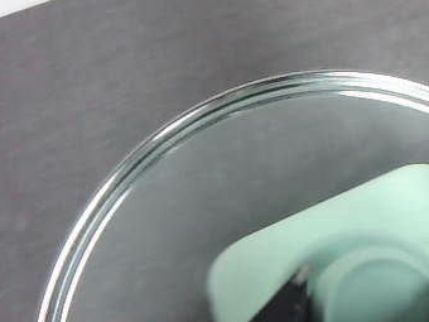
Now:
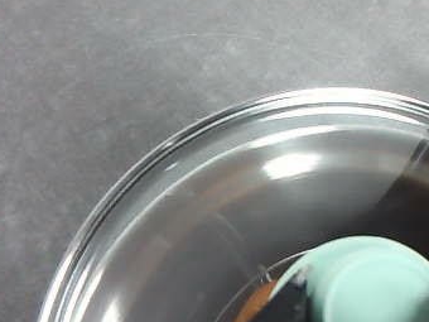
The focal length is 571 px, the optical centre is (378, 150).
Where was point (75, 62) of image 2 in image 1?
out of view
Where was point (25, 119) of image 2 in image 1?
[413, 11]
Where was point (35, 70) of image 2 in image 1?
out of view
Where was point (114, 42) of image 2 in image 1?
out of view
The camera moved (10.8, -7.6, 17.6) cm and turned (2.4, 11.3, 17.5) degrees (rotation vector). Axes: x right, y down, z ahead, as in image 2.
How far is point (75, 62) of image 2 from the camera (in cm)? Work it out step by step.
In image 1: out of view, so can't triangulate
Depth ≈ 37.4 cm
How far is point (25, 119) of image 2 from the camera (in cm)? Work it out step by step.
In image 1: (413, 11)
Lens distortion: small
Without the rotation = (413, 11) rotated by (-2.4, -11.3, -17.5) degrees = (262, 47)
Shift in x = 262 − 25 = 237 px
Pixels from centre = 262 − 378 = -116 px
Depth = (focal length × move right − pixels from centre × move ahead) / shift = (571 × 10.8 − (-116) × 17.6) / 237 = (6166.8 − (-2041.6)) / 237 = 8208.4 / 237 = 34.6 cm
